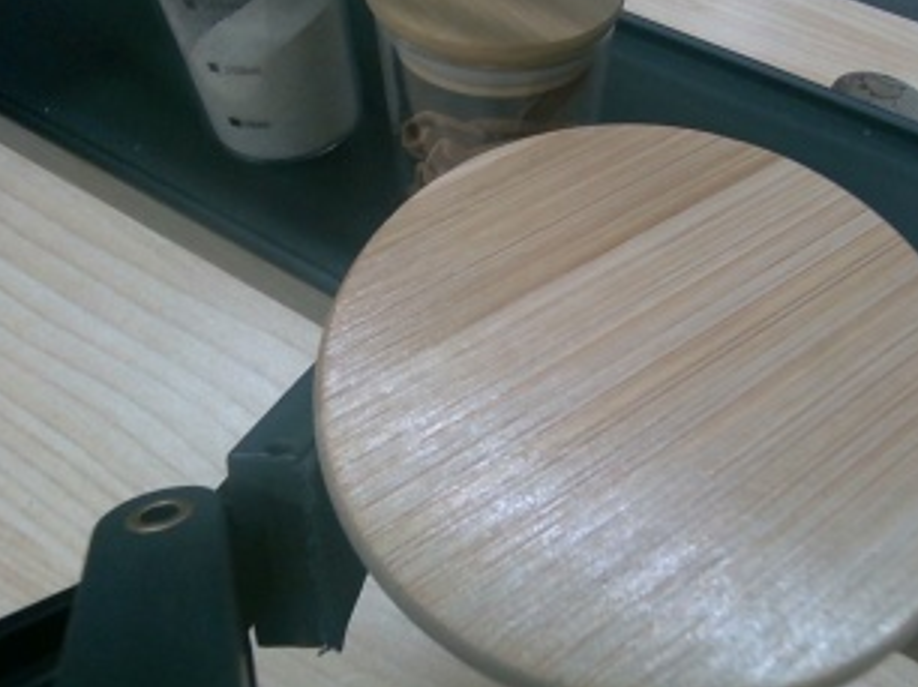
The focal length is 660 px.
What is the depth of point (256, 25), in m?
0.19
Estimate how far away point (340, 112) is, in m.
0.23
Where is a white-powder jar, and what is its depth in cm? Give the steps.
Position in the image: (259, 52)
Opposite edges: (191, 70), (348, 44)
Apparent span = √((348 - 191)² + (70 - 44)²) = 159 px
True span ≈ 4.9 cm
Depth = focal length · true span / apparent span = 660 · 4.9 / 159 = 20.3 cm
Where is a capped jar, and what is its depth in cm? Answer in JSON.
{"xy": [502, 40], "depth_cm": 14.9}
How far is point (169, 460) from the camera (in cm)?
17.4
